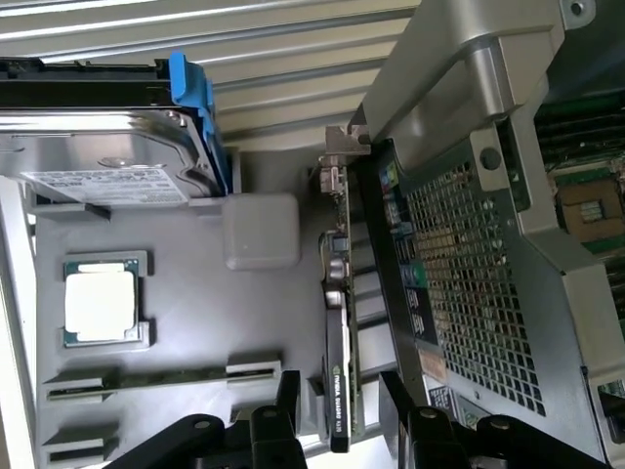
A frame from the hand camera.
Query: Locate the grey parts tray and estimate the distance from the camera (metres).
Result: (196, 254), 0.271 m
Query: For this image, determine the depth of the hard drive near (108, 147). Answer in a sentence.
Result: Along the camera's viewing axis, the hard drive near (108, 147) is 0.149 m out.
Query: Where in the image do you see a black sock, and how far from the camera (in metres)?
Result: I don't see any black sock in this image.
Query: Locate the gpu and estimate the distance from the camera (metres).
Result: (339, 333), 0.203 m
